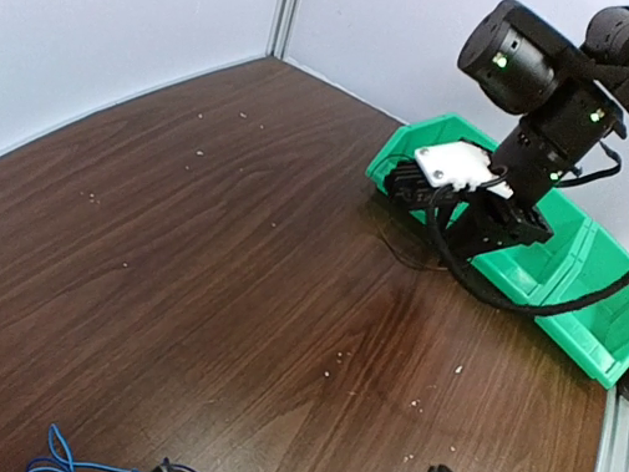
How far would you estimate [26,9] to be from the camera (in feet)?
1.120

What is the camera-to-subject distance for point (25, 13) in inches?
13.51

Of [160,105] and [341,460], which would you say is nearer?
[341,460]

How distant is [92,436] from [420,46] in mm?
683

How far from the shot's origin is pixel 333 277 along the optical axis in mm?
384

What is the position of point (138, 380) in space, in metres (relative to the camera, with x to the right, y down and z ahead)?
(-0.125, 0.101, 0.267)

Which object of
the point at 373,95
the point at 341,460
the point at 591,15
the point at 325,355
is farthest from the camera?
the point at 373,95

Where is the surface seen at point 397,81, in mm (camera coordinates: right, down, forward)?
(145, -269, 689)

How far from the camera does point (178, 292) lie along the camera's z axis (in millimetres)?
329

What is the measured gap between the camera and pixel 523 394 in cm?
34.2

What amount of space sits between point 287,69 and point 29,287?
55.9 centimetres

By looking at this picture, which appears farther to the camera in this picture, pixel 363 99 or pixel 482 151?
pixel 363 99

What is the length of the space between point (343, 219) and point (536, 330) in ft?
0.804

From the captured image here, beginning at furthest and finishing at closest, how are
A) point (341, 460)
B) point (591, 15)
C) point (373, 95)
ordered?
point (373, 95) > point (591, 15) > point (341, 460)

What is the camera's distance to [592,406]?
34.9 centimetres

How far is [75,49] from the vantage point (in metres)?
0.429

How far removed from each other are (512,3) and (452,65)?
40.8 cm

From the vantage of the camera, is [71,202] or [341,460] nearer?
[341,460]

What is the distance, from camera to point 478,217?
1.049 ft

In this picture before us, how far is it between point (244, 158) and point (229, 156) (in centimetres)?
1.8

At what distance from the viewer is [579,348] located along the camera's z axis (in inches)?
14.02

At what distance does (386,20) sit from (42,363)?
67.8 centimetres

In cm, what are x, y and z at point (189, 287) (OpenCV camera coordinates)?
(-10.3, 4.2, 33.5)
